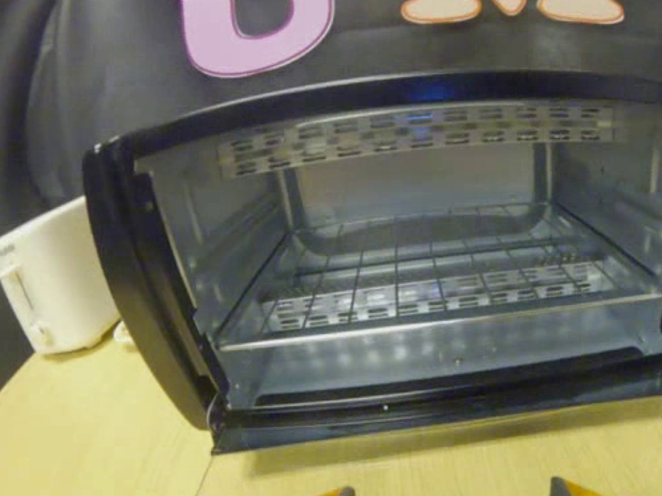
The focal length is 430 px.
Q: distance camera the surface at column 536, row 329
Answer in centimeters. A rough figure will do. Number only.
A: 22
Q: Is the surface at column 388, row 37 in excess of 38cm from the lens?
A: yes
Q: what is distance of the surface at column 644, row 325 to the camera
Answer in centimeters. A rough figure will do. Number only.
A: 20
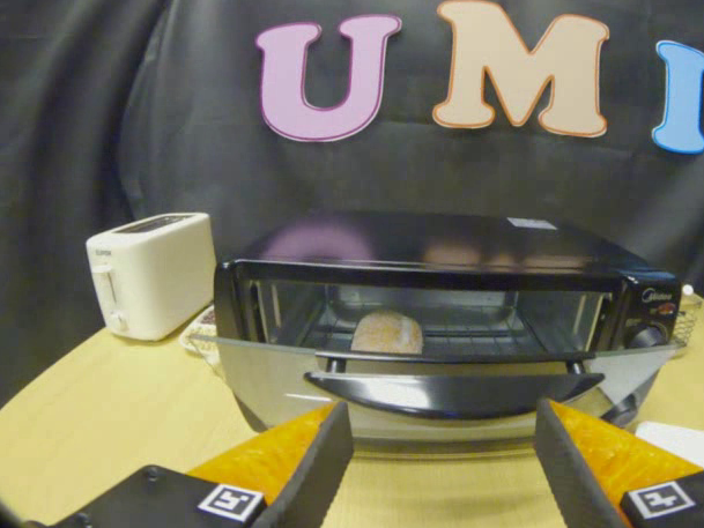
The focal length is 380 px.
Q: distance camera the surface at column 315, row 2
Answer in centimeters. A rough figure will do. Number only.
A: 61
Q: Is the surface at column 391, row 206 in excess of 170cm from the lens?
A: no
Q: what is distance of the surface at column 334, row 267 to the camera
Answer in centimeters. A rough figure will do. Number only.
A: 23
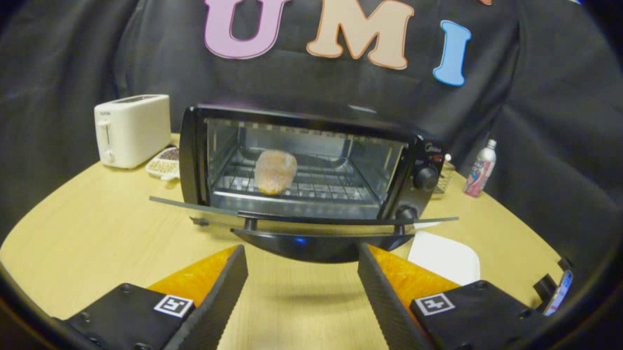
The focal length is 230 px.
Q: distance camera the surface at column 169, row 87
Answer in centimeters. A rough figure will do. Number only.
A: 64
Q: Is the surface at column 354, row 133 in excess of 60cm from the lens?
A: no
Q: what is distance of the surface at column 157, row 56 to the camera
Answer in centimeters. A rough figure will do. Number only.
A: 57
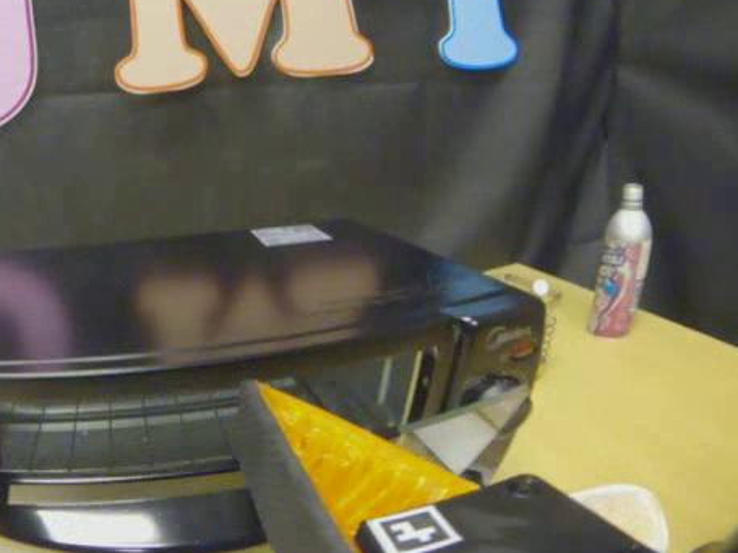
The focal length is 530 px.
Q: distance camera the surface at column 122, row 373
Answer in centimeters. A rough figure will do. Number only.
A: 16
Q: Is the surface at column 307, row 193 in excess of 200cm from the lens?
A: no
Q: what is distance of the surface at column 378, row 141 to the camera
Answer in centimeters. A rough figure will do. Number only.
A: 74
